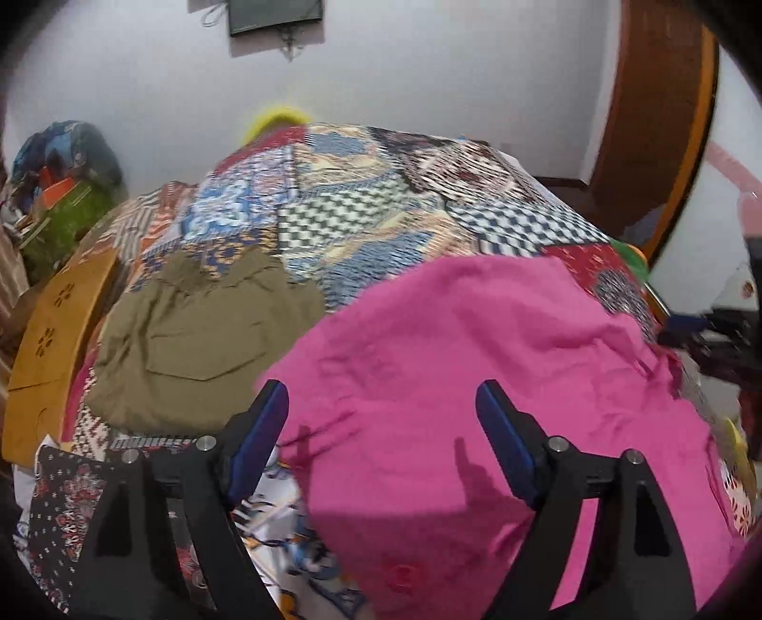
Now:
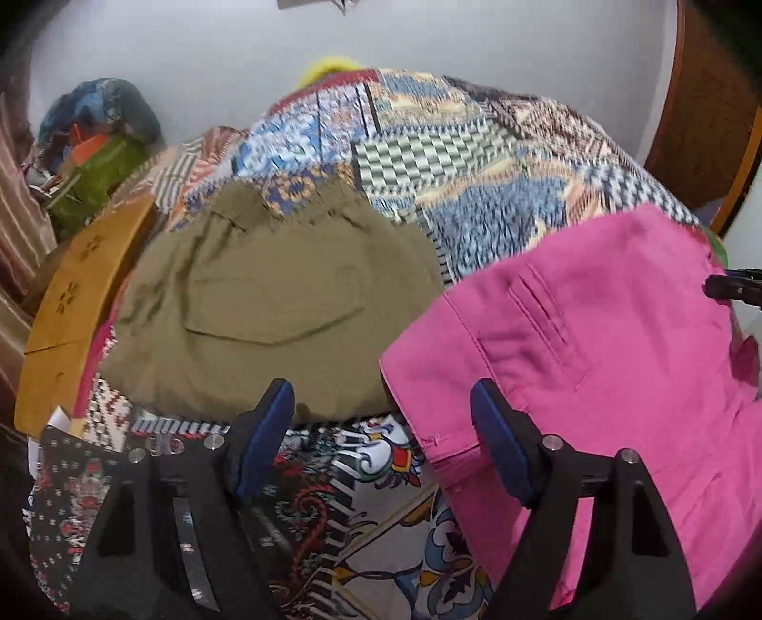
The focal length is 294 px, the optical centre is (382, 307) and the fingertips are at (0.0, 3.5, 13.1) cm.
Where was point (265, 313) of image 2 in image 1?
[200, 357]
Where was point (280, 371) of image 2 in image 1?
[209, 398]
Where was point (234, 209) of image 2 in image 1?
[179, 276]
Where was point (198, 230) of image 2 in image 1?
[152, 295]
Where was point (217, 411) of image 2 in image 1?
[170, 429]
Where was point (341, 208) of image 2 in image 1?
[254, 275]
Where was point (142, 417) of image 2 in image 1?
[117, 437]
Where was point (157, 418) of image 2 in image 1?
[129, 437]
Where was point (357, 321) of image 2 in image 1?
[260, 361]
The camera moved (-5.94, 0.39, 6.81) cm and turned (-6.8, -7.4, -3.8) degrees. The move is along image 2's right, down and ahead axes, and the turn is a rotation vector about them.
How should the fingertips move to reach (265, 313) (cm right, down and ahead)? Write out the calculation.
Match in image 1: (200, 357)
Lens distortion: too large to triangulate
Depth by eye ≈ 17.3 cm
Right of the camera ≈ -7.3 cm
Down from the camera ≈ 0.3 cm
Offset = (right, down, depth) - fingertips = (-7.3, 0.3, 17.3) - (0.0, 3.5, 13.1) = (-7.3, -3.2, 4.2) cm
Would the fingertips close on that exact spot? no
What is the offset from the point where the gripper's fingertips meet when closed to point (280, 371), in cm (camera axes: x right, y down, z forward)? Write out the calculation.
Match in image 1: (209, 398)
Lens distortion: too large to triangulate
Depth by eye ≈ 15.2 cm
Right of the camera ≈ -5.6 cm
Down from the camera ≈ 3.5 cm
Offset = (right, down, depth) - fingertips = (-5.6, 3.5, 15.2) - (0.0, 3.5, 13.1) = (-5.6, 0.0, 2.1) cm
Would the fingertips close on that exact spot? no
